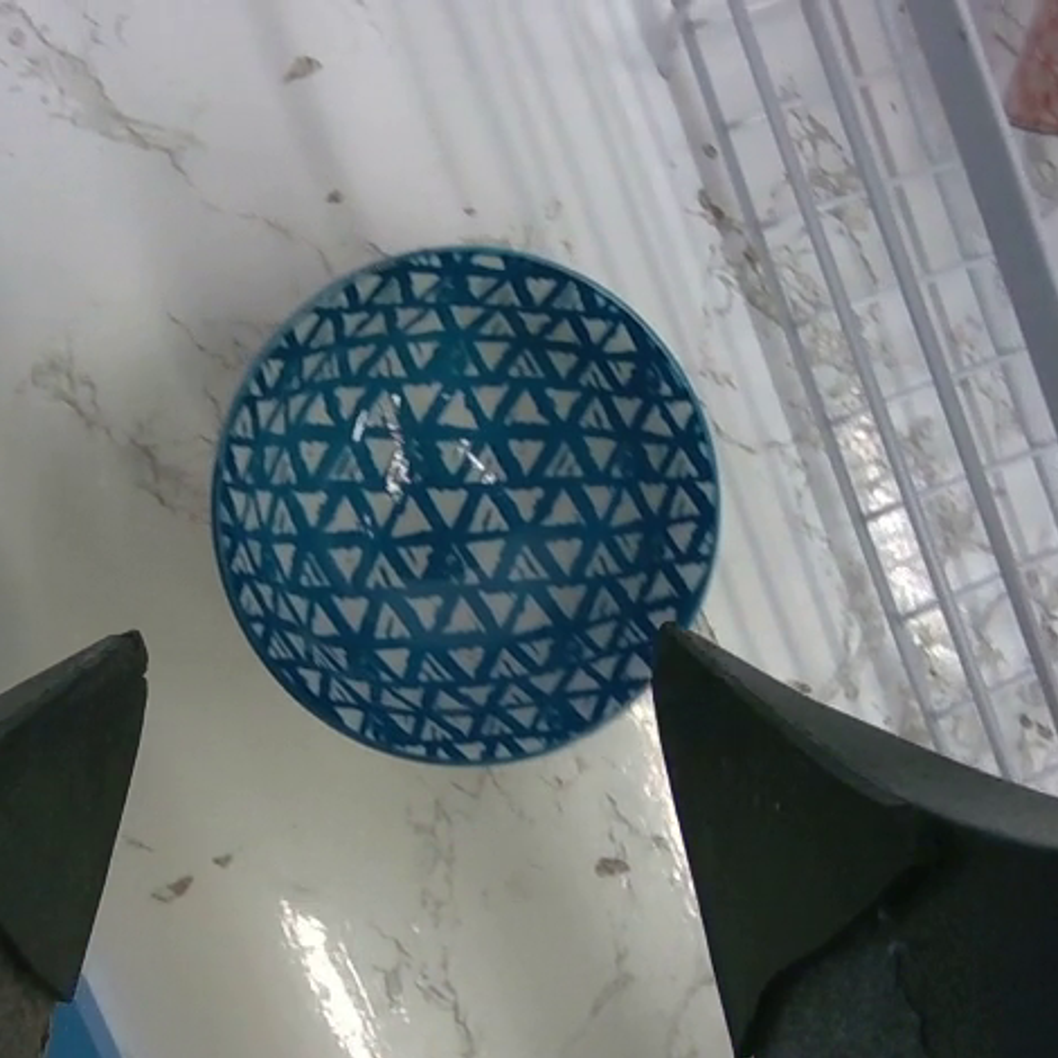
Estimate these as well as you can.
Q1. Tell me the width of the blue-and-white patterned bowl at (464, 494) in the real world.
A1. 11.6 centimetres wide.

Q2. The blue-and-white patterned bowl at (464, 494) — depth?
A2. I'd say 24.7 centimetres.

